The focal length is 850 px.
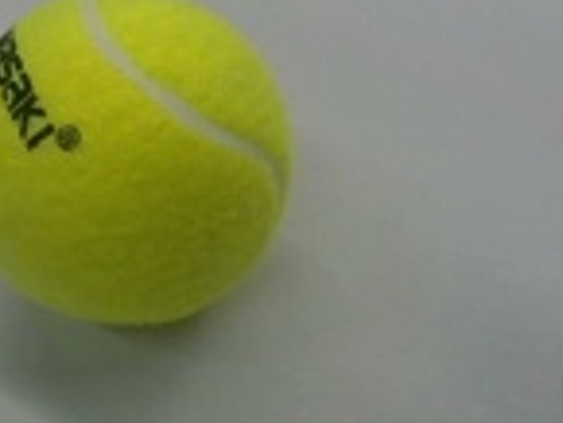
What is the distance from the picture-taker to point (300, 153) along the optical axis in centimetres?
22.2

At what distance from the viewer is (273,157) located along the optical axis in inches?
6.12

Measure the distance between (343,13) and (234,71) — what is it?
12.1 centimetres

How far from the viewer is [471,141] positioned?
0.753 ft

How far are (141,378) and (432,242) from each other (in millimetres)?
77

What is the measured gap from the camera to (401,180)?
218 mm

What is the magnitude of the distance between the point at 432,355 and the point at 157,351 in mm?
60

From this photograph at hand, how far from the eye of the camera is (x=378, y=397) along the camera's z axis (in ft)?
0.576

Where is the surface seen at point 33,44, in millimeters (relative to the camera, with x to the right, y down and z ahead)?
(-43, -29, 146)

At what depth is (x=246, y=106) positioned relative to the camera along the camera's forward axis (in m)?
0.150

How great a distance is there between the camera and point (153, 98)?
140 millimetres

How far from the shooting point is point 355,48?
0.827 ft

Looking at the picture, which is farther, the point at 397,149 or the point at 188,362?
the point at 397,149

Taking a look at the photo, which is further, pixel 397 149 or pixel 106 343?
pixel 397 149

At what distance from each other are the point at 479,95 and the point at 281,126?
103mm

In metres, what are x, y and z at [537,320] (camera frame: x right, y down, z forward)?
(0.057, 0.025, 0.192)

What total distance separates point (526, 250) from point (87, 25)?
0.117 m

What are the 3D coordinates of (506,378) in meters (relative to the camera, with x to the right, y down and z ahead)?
(0.048, 0.036, 0.181)

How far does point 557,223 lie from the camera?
21.2cm

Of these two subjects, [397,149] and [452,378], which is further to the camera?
[397,149]
